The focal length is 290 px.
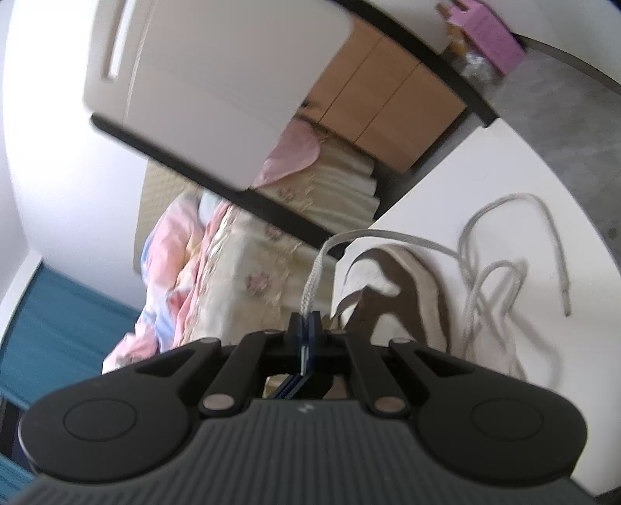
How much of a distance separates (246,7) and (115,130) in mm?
290

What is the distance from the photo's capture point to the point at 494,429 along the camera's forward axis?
42 mm

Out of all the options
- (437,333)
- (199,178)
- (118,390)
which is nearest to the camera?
(118,390)

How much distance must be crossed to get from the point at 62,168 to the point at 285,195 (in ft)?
6.306

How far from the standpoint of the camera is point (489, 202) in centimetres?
23.9

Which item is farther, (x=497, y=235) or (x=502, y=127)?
(x=502, y=127)

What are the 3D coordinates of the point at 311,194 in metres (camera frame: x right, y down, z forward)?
(0.021, -0.163, 0.834)

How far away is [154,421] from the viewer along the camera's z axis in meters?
0.047

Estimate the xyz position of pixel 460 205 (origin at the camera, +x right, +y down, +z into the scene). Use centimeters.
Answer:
(16.7, -4.8, 27.5)

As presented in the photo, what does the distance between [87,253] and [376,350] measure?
2.994 m

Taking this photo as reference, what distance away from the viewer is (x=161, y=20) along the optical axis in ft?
0.777

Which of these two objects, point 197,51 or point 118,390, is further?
point 197,51

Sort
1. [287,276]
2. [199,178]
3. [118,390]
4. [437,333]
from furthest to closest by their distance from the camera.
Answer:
[287,276]
[199,178]
[437,333]
[118,390]

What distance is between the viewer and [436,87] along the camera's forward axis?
0.771 metres

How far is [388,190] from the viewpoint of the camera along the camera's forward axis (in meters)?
1.107

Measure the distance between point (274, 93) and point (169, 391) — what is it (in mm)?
330

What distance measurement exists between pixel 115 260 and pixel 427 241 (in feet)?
8.783

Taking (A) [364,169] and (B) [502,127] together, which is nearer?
(B) [502,127]

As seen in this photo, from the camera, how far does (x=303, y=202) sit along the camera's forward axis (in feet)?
2.632

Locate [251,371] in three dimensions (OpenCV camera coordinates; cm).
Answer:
(-1.4, 3.2, 7.0)

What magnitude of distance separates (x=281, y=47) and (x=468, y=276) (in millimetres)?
302

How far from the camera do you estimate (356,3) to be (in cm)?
20.5

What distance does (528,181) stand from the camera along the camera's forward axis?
0.653ft
